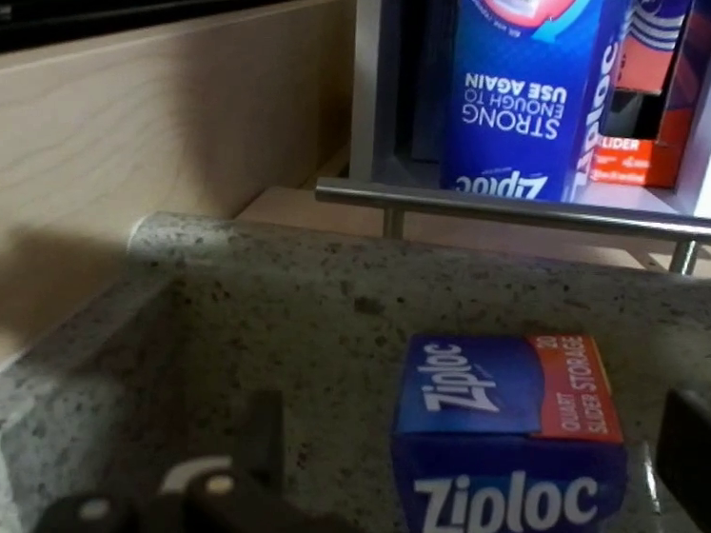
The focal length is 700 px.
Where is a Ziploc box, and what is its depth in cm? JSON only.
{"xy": [507, 443], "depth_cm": 17.3}
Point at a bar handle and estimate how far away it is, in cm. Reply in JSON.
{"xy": [689, 230], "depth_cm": 29.4}
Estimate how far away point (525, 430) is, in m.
0.18
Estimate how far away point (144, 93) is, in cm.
26.3
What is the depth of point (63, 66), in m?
0.21
